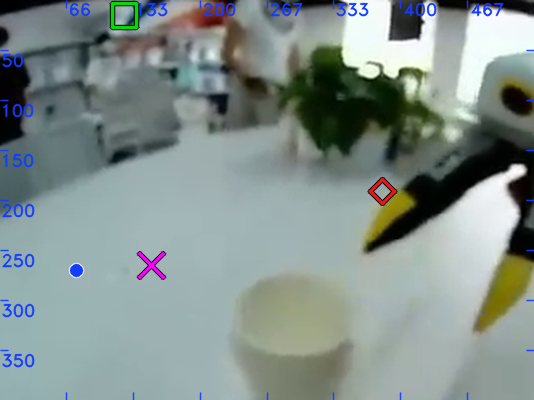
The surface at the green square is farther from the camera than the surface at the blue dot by 3.917 metres.
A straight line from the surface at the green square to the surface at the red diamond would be 5.290 metres long.
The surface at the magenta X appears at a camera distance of 0.444 metres.
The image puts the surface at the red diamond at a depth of 0.687 metres.
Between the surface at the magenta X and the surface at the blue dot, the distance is 0.127 metres.
